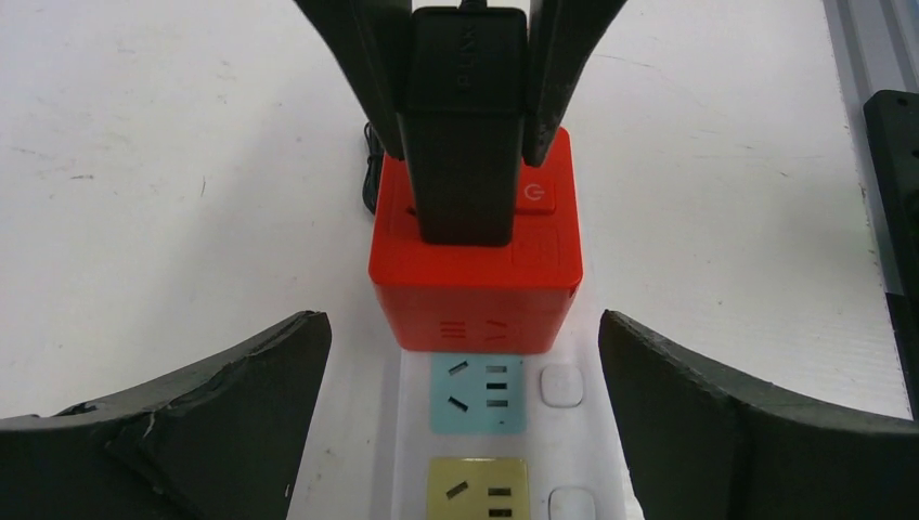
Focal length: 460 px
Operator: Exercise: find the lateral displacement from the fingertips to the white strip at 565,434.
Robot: right 0.038 meters
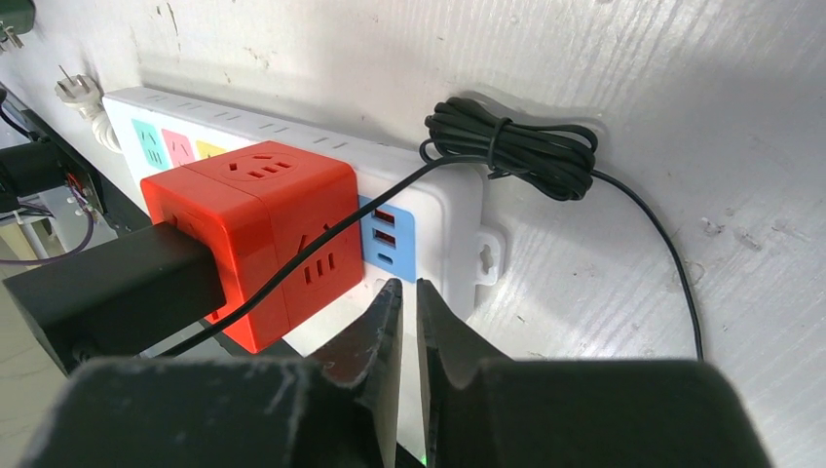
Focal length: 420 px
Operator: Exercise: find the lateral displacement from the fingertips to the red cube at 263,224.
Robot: left 0.049 meters
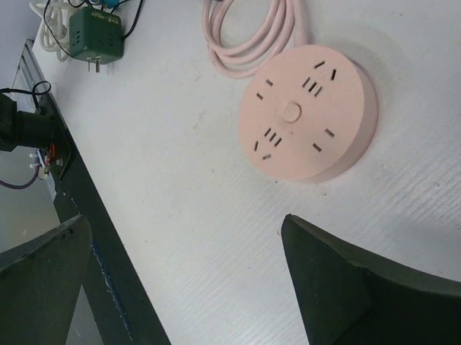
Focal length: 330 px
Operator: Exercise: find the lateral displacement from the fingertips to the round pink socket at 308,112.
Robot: right 0.086 meters
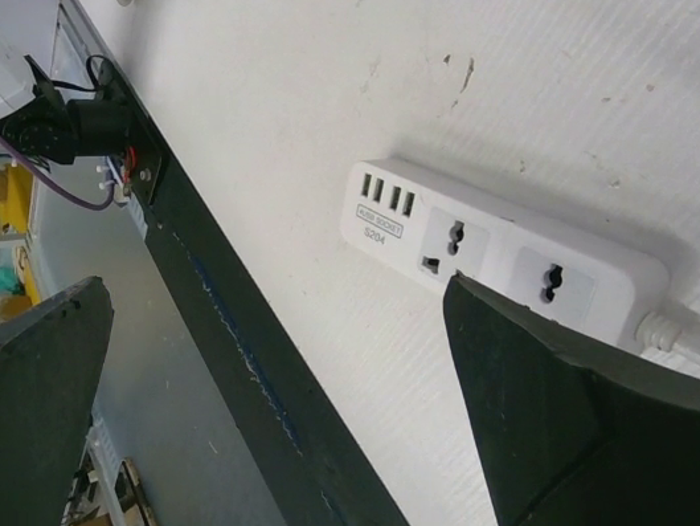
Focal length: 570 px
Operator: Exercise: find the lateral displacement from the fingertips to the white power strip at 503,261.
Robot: right 0.097 meters
